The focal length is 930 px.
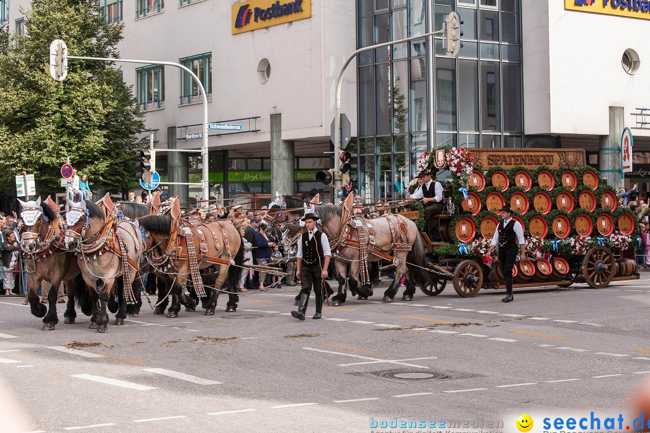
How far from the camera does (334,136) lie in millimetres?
26453

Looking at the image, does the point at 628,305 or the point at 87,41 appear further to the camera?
the point at 87,41

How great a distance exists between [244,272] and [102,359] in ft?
39.2

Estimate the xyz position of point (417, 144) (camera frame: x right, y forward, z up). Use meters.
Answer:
(3.49, 34.97, 2.73)

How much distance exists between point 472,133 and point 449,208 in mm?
16344

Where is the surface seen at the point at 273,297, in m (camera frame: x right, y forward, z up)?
(-1.18, 21.27, -1.86)

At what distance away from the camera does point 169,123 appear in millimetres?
43935

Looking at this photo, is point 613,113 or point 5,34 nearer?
point 613,113

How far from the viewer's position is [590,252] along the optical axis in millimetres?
20643

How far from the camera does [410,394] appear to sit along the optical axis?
8.82m

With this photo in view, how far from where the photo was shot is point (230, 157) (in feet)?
147

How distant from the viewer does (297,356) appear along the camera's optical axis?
11.6 m

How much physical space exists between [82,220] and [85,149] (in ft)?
79.2

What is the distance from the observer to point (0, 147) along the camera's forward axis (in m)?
37.1

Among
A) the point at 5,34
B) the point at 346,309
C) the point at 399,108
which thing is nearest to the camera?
the point at 346,309

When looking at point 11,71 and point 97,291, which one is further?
point 11,71

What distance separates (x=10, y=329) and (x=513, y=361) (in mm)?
8194

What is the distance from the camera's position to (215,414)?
311 inches

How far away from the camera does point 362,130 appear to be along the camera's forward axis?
121 feet

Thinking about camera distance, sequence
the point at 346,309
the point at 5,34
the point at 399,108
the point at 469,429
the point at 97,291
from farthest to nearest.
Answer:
the point at 5,34
the point at 399,108
the point at 346,309
the point at 97,291
the point at 469,429

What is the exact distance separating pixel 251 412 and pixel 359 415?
0.95 meters

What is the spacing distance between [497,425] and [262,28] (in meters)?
33.4

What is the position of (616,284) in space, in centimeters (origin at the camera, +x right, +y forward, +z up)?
(696, 2214, -162)
